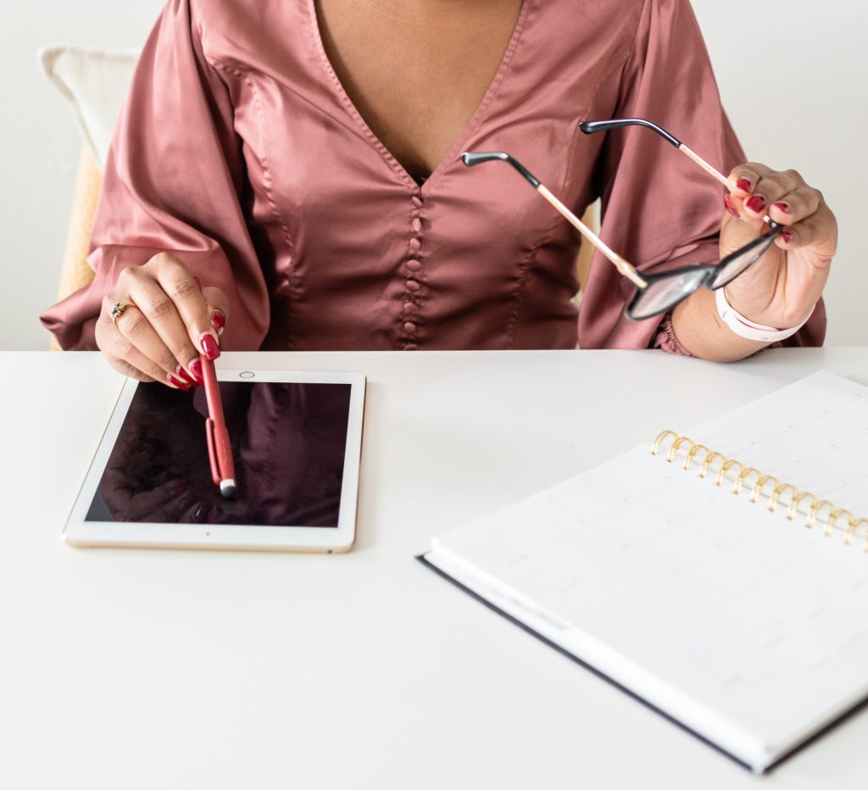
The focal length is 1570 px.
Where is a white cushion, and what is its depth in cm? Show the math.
Position in the image: (92, 88)
Opposite edges: (80, 47), (104, 165)
Size in the image = √((104 − 80)² + (165 − 47)²) = 120 px
Physical size ≈ 12.0 cm
Distance from the camera = focal length × physical size / size in the image = 1570 × 12.0 / 120 = 157.0 cm
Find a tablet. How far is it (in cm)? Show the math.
Position in the image: (266, 460)
Opposite edges: (79, 492), (360, 444)
Size in the image = √((360 − 79)² + (492 − 444)²) = 285 px
Physical size ≈ 18.1 cm
Distance from the camera = focal length × physical size / size in the image = 1570 × 18.1 / 285 = 99.7 cm
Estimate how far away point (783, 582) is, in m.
0.88
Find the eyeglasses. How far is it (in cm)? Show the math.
Position in the image: (646, 282)
Opposite edges: (461, 154), (729, 282)
Size in the image = √((729 − 461)² + (282 − 154)²) = 297 px
Physical size ≈ 17.7 cm
Distance from the camera = focal length × physical size / size in the image = 1570 × 17.7 / 297 = 93.6 cm
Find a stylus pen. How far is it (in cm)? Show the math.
Position in the image: (218, 434)
Opposite edges: (204, 354), (226, 498)
Size in the image = √((226 − 204)² + (498 − 354)²) = 146 px
Physical size ≈ 9.1 cm
Distance from the camera = focal length × physical size / size in the image = 1570 × 9.1 / 146 = 97.9 cm
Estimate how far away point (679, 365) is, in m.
1.16
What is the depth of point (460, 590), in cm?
89.9
